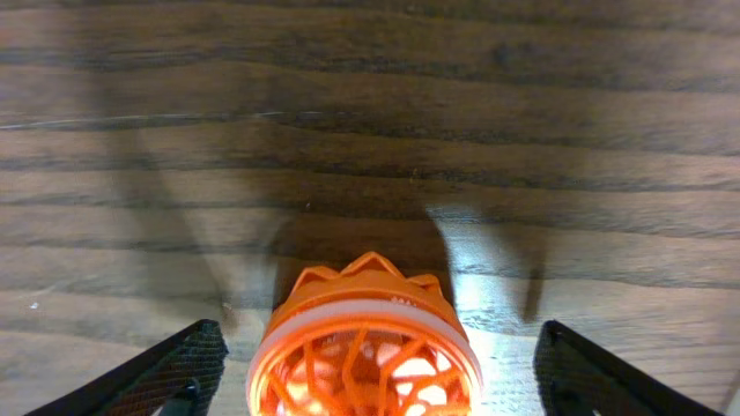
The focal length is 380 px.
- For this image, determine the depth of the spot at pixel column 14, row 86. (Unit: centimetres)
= 7.5
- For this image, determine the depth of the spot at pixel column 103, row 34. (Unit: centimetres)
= 7.2
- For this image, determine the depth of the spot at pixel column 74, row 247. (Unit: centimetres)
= 9.0
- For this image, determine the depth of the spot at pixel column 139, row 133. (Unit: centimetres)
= 8.0
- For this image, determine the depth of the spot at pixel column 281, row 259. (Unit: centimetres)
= 9.2
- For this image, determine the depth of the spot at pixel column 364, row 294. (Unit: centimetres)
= 7.7
